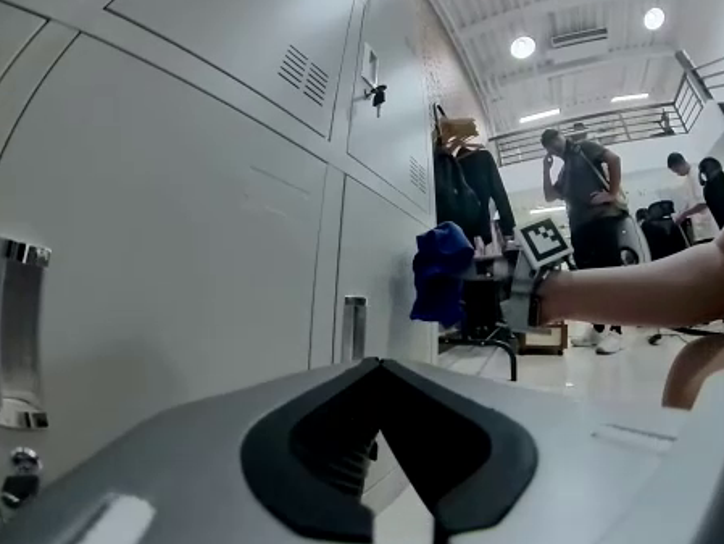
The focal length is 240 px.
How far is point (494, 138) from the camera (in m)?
4.721
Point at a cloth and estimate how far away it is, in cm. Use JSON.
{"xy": [444, 257], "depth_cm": 32.9}
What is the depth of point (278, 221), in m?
0.212
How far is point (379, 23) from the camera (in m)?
0.459
